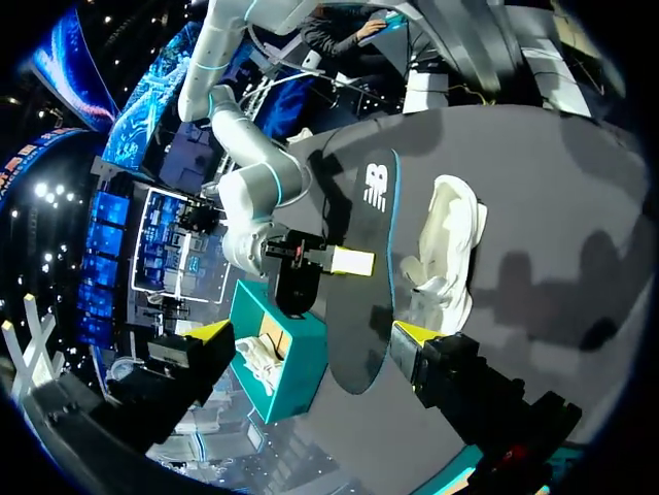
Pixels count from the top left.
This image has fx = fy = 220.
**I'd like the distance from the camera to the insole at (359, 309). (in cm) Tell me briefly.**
About 20.0 cm from the camera.

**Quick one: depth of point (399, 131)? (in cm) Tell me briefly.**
It's 49.5 cm away.

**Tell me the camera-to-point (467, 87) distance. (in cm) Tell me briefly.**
Somewhere near 53.2 cm.

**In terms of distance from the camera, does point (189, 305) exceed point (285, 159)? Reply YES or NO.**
YES

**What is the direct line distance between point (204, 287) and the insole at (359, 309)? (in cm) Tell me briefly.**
Straight line: 523.6 cm.

